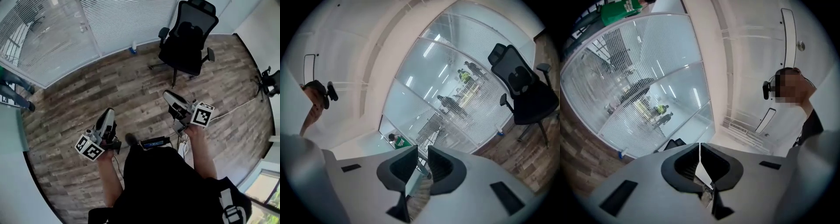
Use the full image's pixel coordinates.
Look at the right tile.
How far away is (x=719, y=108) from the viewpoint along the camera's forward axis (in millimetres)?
2454

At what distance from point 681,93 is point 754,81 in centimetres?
206.9

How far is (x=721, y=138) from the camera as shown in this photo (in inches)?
121.41

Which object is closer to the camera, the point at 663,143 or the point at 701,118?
the point at 663,143

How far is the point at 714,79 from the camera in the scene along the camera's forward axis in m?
1.639

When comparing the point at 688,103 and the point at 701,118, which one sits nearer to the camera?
the point at 688,103

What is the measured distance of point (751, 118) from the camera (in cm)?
229.2

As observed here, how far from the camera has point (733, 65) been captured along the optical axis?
5.344 ft

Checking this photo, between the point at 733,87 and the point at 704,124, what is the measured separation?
167.4cm

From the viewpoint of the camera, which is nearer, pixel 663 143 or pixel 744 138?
pixel 663 143

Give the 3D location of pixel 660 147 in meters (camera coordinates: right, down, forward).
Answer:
(-0.800, 0.735, 1.157)

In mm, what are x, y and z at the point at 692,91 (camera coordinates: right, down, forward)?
(-137, -409, 1301)

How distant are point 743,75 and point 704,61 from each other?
133.0 cm

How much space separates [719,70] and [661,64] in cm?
151.9

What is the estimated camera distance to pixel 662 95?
90.5cm

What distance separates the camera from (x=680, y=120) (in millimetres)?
1322

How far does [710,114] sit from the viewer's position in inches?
84.79

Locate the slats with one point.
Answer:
(635,88)
